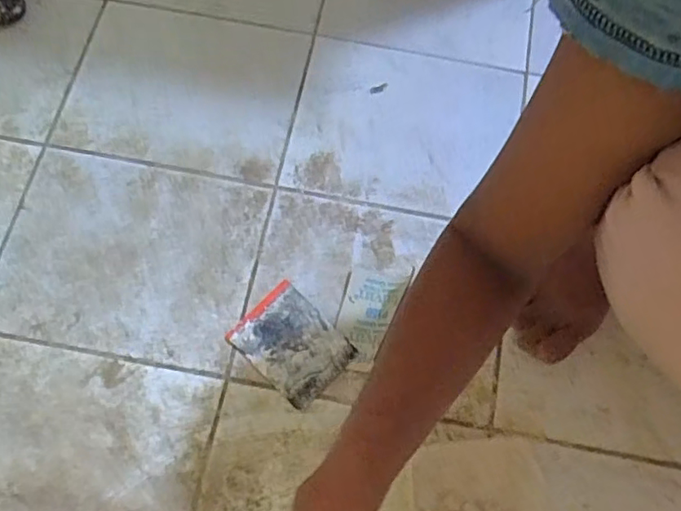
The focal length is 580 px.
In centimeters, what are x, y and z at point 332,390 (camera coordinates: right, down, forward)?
(-0.7, 12.6, 54.1)

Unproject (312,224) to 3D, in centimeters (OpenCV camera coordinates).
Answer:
(-2.8, -3.2, 59.5)

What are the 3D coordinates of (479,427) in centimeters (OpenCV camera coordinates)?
(12.9, 15.8, 53.2)

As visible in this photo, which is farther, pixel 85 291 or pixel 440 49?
pixel 440 49

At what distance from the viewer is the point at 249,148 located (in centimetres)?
61.7

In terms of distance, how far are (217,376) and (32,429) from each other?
167 millimetres

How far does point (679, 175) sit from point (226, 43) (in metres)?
0.595

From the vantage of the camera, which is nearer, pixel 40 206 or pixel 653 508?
pixel 653 508

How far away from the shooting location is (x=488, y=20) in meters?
0.674

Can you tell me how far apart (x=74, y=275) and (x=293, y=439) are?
10.55 inches

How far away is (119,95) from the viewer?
635 mm

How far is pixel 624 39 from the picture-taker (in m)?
0.231

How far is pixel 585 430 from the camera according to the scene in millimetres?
534

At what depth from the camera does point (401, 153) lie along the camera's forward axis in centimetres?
62.3

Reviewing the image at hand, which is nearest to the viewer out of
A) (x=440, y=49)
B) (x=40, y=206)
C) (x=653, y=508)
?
(x=653, y=508)

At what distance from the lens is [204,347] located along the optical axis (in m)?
0.555

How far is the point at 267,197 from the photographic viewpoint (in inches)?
23.82

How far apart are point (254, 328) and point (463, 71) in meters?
0.372

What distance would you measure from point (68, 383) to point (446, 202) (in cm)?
40.5

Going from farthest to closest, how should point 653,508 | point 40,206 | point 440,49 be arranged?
1. point 440,49
2. point 40,206
3. point 653,508

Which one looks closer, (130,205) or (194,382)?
(194,382)

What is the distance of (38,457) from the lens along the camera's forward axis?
1.709 feet

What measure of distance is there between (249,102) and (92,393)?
13.16 inches
